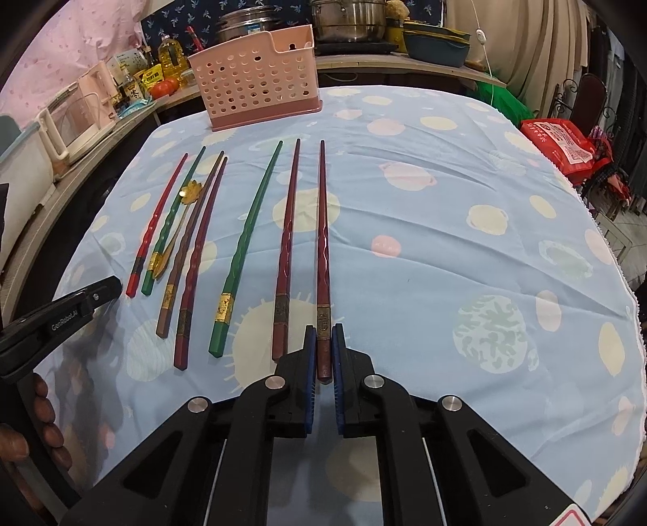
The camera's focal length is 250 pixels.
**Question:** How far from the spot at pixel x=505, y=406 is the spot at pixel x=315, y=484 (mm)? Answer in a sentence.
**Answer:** The straight-line distance between the spot at pixel x=315, y=484 and the spot at pixel x=505, y=406 is 106 millimeters.

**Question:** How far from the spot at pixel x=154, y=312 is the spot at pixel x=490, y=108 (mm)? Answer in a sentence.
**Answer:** The straight-line distance between the spot at pixel x=490, y=108 and the spot at pixel x=154, y=312 is 621 millimeters.

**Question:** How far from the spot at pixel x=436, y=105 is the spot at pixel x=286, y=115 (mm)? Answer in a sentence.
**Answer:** The straight-line distance between the spot at pixel x=286, y=115 and the spot at pixel x=436, y=105 is 247 millimeters.

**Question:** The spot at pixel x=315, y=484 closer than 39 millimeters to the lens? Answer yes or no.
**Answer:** no

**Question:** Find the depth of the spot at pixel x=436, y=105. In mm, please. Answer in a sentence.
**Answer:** The depth of the spot at pixel x=436, y=105 is 319 millimeters.

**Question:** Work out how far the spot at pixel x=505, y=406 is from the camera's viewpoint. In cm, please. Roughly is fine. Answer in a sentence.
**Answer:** The spot at pixel x=505, y=406 is at a depth of 9 centimeters.

